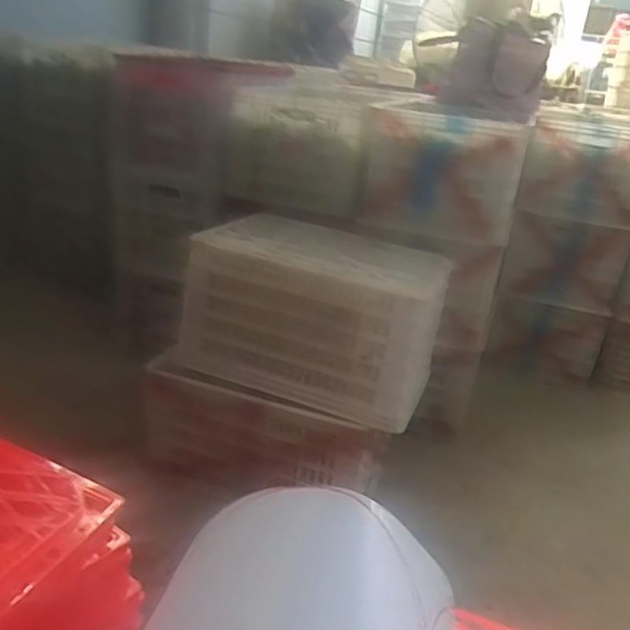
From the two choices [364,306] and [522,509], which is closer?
[364,306]

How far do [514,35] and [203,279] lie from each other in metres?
1.334

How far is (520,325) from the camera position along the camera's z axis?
253.6cm

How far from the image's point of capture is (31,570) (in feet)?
1.749

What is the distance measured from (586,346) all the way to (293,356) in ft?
4.778

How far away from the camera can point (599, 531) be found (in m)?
1.761

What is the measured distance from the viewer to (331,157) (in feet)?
6.282

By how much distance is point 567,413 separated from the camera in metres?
2.277

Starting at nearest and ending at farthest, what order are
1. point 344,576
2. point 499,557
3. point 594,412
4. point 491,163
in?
point 344,576, point 499,557, point 491,163, point 594,412

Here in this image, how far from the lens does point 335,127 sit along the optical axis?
1.788 meters

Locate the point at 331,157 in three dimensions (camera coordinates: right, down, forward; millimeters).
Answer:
(49, -478, 1915)

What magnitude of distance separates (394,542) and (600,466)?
195.0cm

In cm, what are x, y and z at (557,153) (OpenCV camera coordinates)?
(83.6, -55.9, 218.3)

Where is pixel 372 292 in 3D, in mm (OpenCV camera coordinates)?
(118, -46, 1307)

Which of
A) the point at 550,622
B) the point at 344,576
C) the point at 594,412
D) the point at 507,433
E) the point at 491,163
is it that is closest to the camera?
the point at 344,576

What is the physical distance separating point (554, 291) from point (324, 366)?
1.433 meters

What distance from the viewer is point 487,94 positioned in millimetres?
2137

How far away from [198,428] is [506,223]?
108.9cm

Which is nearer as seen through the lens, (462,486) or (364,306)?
(364,306)

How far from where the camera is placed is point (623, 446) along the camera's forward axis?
2.140 m

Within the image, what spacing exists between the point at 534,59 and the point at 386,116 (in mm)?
666

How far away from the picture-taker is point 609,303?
7.982ft

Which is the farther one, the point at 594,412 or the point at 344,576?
the point at 594,412
